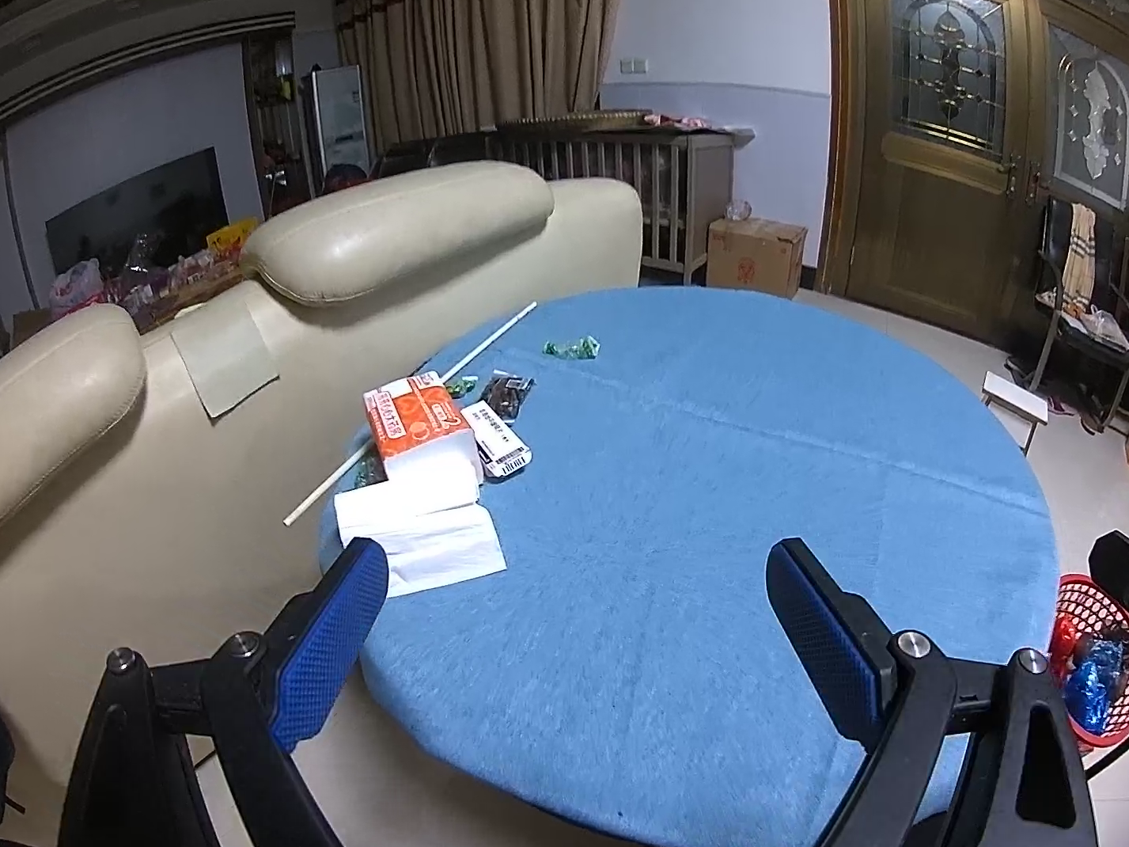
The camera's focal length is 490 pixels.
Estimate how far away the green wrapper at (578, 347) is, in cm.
71.4
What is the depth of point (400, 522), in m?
0.377
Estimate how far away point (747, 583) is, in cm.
35.9
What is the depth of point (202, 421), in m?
0.444
